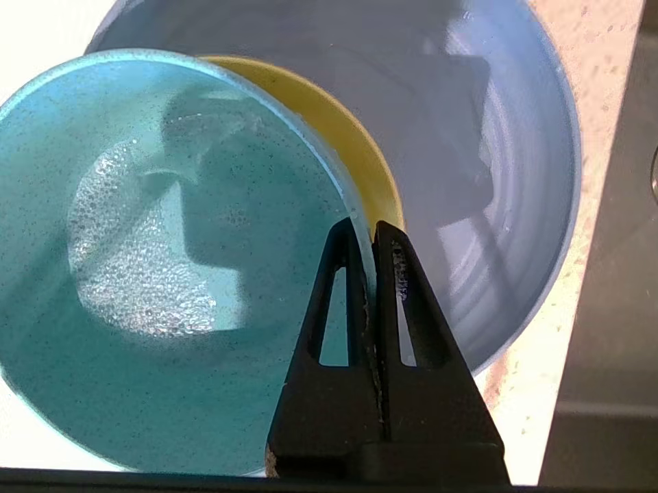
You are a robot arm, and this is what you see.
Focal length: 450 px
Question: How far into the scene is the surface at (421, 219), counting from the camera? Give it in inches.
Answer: About 8.0 in

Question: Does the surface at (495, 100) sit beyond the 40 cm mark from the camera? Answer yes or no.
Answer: No

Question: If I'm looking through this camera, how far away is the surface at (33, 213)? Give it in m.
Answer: About 0.149 m

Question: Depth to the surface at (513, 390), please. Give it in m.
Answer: About 0.228 m

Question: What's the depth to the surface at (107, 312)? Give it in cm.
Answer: About 16.8 cm

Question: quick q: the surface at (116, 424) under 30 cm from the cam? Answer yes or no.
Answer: Yes

